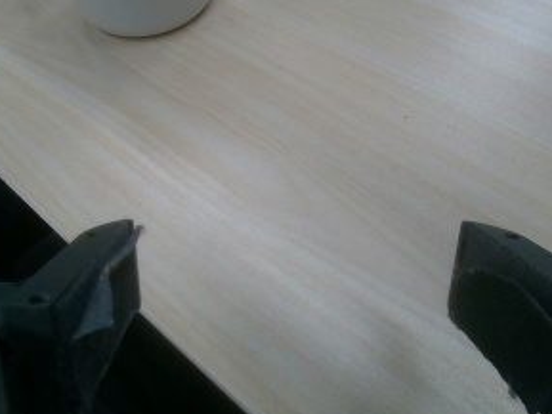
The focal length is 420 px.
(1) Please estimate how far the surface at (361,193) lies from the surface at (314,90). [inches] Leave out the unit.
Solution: 2
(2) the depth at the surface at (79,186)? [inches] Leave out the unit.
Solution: 6
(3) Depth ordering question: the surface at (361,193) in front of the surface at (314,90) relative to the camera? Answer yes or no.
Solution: Yes
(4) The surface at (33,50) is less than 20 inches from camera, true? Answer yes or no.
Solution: Yes
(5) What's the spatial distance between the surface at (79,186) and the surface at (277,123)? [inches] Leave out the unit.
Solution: 3
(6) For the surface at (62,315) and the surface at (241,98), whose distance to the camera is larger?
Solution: surface at (241,98)
